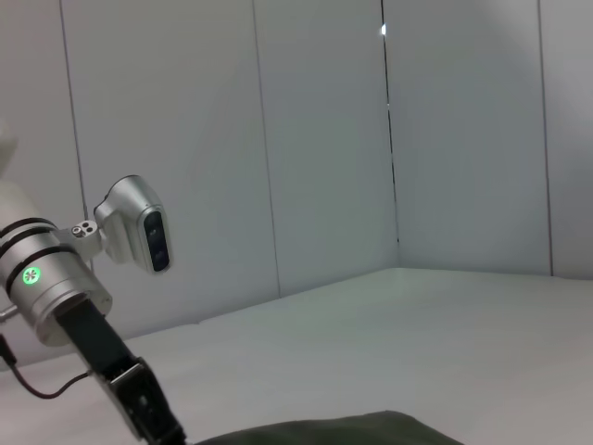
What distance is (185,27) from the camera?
104.3 cm

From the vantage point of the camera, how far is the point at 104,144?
941 mm

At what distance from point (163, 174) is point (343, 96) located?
505 millimetres

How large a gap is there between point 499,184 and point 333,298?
0.432 m

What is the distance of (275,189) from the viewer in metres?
1.178

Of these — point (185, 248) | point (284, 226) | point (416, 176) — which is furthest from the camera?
point (416, 176)

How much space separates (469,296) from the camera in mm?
1020

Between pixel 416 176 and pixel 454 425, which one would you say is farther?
pixel 416 176

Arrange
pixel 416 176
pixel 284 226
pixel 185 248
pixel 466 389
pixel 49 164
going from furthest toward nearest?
pixel 416 176 > pixel 284 226 > pixel 185 248 > pixel 49 164 > pixel 466 389

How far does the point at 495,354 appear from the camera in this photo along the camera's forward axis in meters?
0.680

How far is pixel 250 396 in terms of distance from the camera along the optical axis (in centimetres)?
61.7

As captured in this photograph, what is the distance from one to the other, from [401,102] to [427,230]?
0.320 meters

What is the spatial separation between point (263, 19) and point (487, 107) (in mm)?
503

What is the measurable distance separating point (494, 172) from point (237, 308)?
0.610m

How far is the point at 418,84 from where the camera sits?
52.57 inches

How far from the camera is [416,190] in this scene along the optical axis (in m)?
1.375

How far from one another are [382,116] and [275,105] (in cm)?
34.1

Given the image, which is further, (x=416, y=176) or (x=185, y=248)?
(x=416, y=176)

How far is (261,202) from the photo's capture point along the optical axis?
3.785 feet

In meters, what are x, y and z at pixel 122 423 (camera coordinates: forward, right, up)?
(0.582, -0.184, -0.204)

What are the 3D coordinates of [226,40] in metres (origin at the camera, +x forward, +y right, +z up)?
(1.103, -0.147, 0.360)

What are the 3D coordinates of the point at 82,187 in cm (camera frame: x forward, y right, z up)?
(91.7, -35.5, 6.0)

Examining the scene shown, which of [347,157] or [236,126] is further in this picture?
[347,157]
